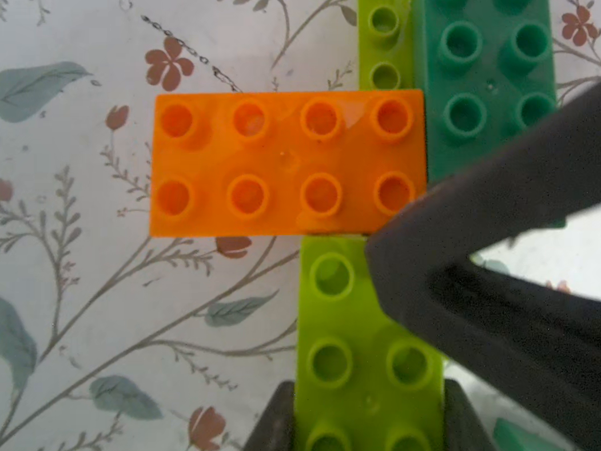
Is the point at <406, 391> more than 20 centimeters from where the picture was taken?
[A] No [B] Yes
[A]
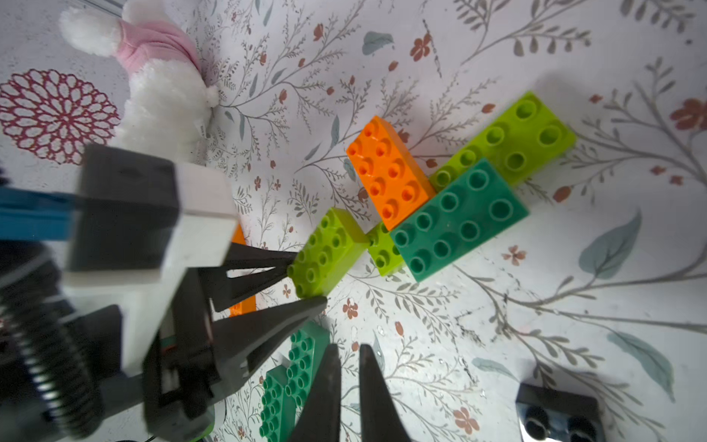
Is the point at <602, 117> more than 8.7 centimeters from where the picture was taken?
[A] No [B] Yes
[B]
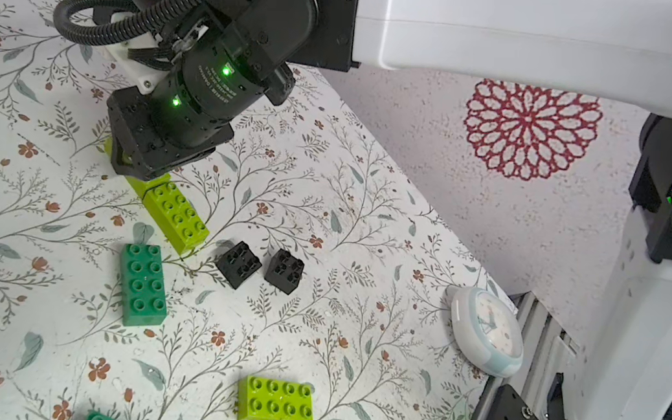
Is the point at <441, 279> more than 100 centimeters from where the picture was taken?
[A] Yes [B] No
[B]
